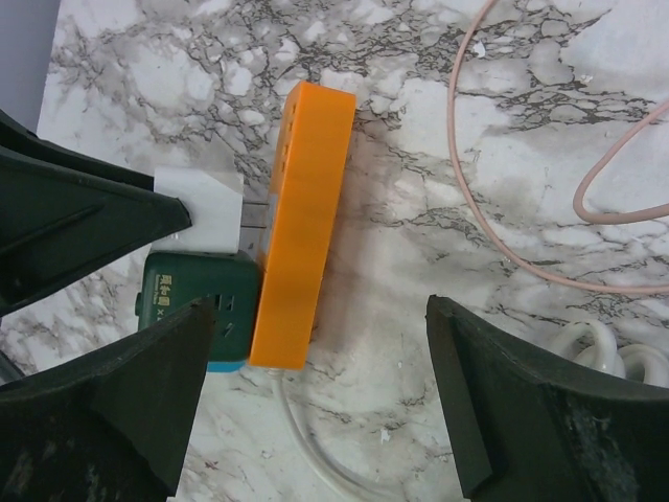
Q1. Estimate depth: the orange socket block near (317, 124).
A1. Depth: 21.3 cm.

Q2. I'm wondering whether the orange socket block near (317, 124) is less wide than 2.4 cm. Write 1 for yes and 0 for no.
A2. 0

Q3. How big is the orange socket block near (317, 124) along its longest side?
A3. About 15.3 cm, I think.

